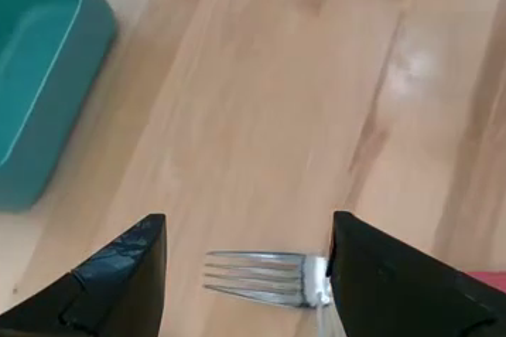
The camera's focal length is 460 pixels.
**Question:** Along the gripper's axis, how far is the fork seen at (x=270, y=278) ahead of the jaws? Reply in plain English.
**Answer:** Depth-wise, along the approach, the fork seen at (x=270, y=278) lies in front of the fingers by 0.104 m.

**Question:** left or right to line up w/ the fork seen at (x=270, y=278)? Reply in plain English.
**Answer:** The fork seen at (x=270, y=278) is positioned to the gripper's right.

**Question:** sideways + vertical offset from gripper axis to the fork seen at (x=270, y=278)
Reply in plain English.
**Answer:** To center the fork seen at (x=270, y=278) on the tool axis, the gripper moves 0.027 m right and 0.083 m down.

